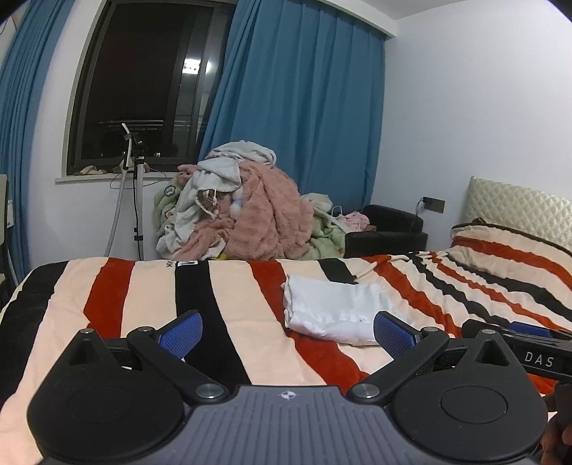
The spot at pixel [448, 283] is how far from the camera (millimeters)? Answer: 832mm
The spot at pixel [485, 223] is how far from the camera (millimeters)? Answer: 1199mm
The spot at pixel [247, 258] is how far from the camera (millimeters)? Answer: 1218mm
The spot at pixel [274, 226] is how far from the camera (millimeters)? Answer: 1313mm
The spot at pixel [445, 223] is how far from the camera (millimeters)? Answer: 1610mm
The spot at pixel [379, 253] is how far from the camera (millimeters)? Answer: 1494mm
